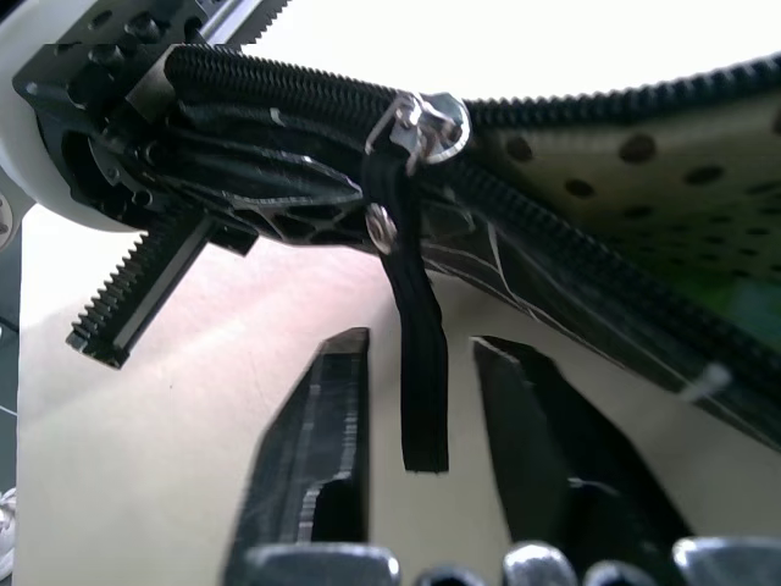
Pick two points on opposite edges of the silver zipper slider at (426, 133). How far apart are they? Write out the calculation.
Actual size ~ 1.2 cm
Edges: (385, 111), (460, 151)
Size in the image = sqrt((460 - 385)**2 + (151 - 111)**2) = 85 px
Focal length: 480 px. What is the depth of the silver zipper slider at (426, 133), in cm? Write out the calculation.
Distance = focal length * actual size / size in the image = 480 * 1.2 / 85 = 6.8 cm
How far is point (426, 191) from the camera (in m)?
0.070
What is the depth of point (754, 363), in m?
0.063
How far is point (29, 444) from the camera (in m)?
0.201
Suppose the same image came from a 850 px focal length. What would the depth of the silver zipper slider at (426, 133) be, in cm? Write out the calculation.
Distance = focal length * actual size / size in the image = 850 * 1.2 / 85 = 12.0 cm
